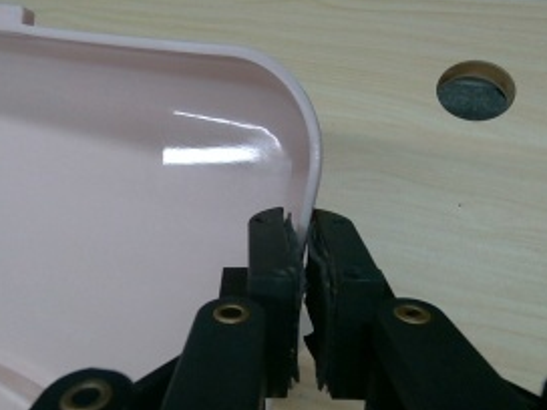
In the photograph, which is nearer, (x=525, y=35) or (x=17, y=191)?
(x=17, y=191)

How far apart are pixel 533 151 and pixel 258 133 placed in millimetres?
223

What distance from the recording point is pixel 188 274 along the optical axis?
0.476 ft

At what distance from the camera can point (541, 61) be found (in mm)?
302

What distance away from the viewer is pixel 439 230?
0.270 meters

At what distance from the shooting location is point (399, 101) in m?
0.311

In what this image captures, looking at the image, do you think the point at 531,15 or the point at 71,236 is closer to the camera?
the point at 71,236

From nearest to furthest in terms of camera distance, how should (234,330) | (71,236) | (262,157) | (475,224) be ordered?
1. (234,330)
2. (262,157)
3. (71,236)
4. (475,224)

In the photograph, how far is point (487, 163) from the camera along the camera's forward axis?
0.922ft

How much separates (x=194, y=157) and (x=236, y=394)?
0.334 feet

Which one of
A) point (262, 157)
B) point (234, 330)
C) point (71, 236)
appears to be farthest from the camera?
point (71, 236)

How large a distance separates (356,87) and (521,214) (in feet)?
0.454

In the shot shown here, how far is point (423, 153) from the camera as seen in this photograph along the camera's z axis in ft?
0.958

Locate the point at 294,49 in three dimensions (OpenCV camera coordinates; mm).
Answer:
(16, -122, 346)

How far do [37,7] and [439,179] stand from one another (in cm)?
41.1

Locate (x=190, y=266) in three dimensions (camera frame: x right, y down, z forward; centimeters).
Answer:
(-2.8, 2.1, 14.5)

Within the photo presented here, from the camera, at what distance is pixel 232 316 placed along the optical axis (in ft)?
0.230

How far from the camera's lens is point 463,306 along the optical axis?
25.1 cm

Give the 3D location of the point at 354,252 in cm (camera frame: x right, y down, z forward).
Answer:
(1.6, 0.9, 8.4)

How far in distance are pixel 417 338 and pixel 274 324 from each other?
24 millimetres

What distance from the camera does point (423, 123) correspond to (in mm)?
300

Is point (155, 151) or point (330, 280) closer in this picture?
point (330, 280)

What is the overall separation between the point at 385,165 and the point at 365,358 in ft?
0.759
